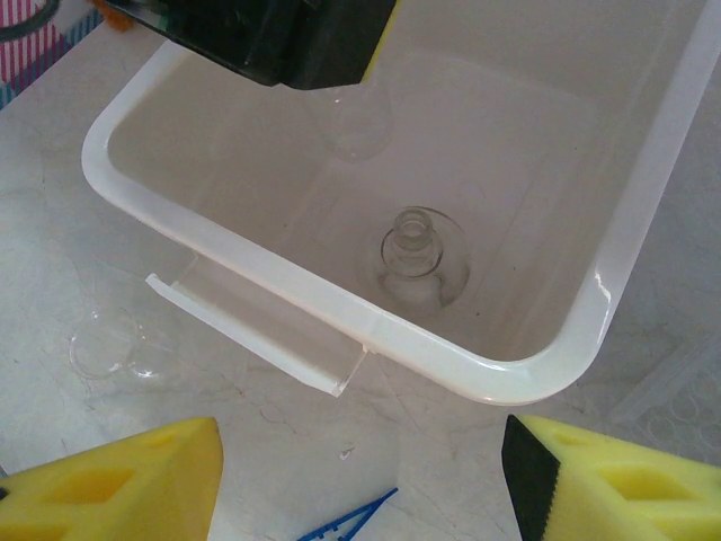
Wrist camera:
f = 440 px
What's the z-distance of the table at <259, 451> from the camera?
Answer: It's 30.8 cm away.
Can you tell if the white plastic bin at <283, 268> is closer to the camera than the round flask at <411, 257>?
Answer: yes
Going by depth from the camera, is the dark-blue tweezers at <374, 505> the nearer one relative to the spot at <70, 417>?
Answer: yes
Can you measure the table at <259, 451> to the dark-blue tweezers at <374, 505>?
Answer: Roughly 8.7 cm.
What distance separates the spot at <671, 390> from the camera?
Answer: The camera is 28.8 cm from the spot at <671, 390>.
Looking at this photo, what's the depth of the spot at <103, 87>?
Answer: About 46.8 cm from the camera.
